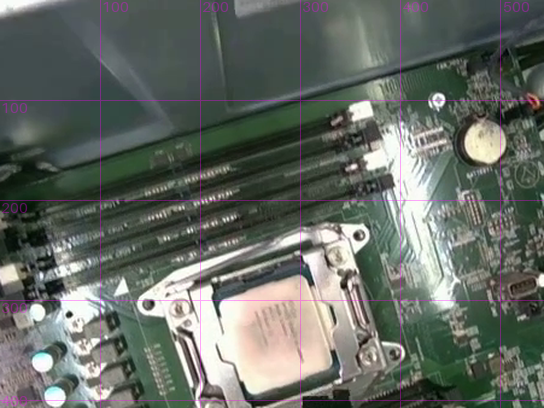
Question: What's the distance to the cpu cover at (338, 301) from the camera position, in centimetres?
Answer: 20 cm

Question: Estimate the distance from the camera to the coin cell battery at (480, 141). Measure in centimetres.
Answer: 21 cm

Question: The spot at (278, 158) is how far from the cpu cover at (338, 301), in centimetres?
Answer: 7 cm

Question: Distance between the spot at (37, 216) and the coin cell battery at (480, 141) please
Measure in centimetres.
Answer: 19 cm

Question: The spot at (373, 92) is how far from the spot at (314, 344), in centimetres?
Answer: 11 cm

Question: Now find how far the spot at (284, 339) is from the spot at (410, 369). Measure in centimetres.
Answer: 6 cm

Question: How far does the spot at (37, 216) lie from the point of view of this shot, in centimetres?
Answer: 20 cm

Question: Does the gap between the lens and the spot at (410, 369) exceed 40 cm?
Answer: no

